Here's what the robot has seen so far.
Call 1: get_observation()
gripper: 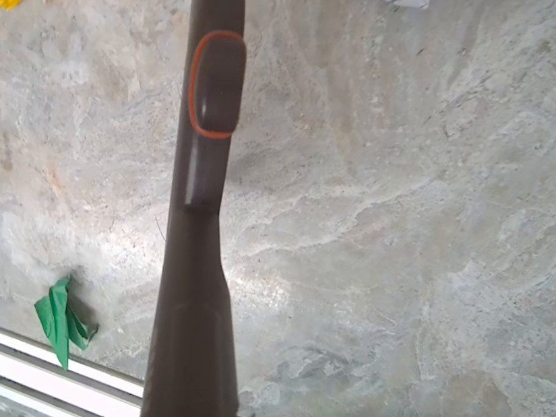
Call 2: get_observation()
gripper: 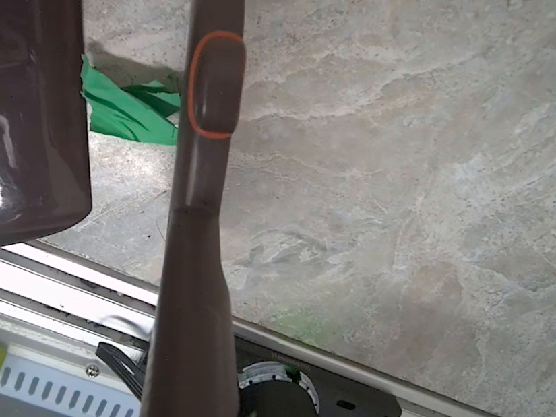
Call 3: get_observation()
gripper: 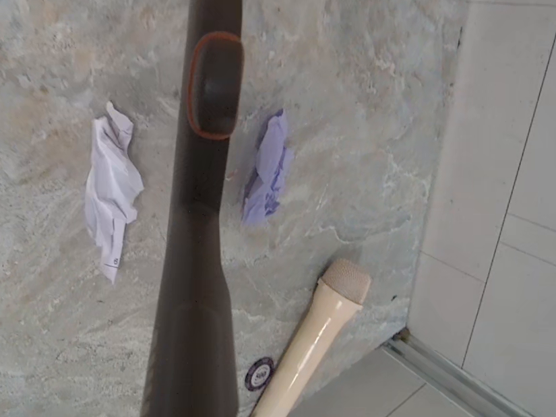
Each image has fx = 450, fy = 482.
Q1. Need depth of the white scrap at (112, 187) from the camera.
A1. It's about 0.30 m away.

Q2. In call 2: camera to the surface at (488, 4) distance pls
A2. The surface at (488, 4) sits about 0.27 m away.

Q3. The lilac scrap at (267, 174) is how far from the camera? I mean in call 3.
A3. I'd say 0.37 m.

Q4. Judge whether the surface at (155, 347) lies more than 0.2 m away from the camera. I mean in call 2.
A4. No.

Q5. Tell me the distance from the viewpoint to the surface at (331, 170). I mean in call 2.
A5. Roughly 0.29 m from the viewpoint.

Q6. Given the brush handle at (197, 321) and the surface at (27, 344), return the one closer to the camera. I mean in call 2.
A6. That's the brush handle at (197, 321).

